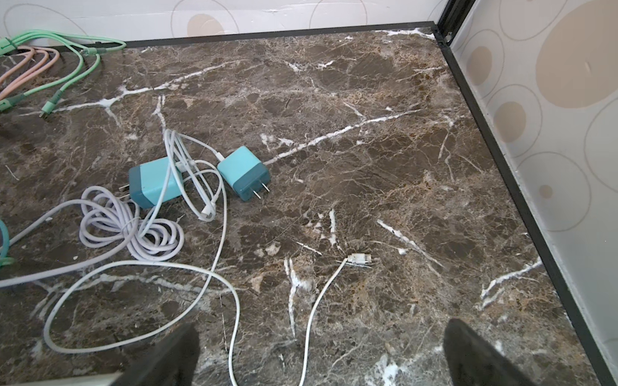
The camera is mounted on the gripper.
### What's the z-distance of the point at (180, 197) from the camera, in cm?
29.8 cm

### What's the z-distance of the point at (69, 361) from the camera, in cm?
23.6 cm

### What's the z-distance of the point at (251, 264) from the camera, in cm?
27.1 cm

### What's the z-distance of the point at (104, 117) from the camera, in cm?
33.5 cm

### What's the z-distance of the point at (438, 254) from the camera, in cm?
27.8 cm

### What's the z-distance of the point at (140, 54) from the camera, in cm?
37.8 cm

